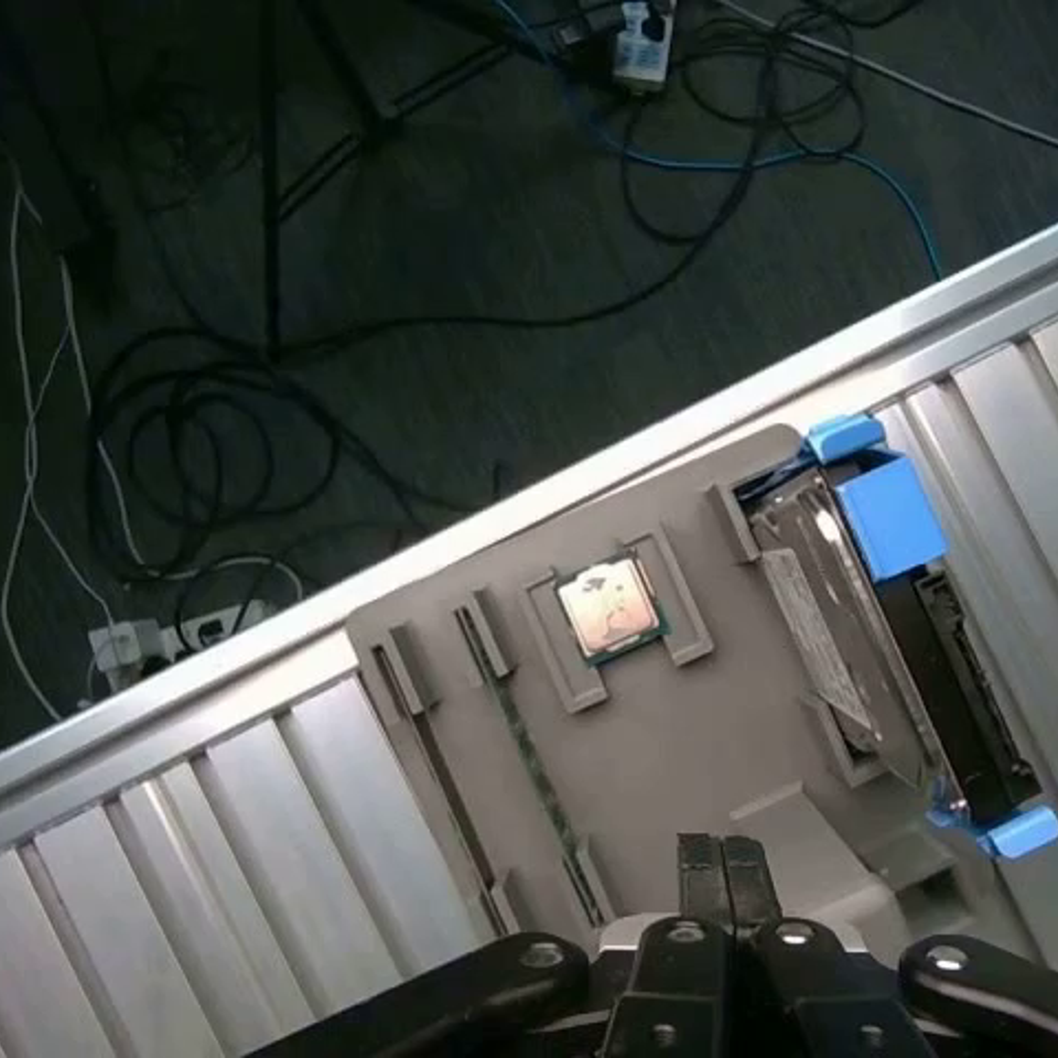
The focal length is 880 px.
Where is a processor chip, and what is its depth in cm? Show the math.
Position in the image: (607, 600)
Edges: (593, 565), (628, 649)
Apparent size = √((628 - 593)² + (649 - 565)²) = 91 px
Physical size ≈ 3.6 cm
Depth = focal length × physical size / apparent size = 880 × 3.6 / 91 = 34.8 cm
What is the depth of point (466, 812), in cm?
35.8
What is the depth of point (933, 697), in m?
0.219
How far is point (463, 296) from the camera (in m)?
1.208
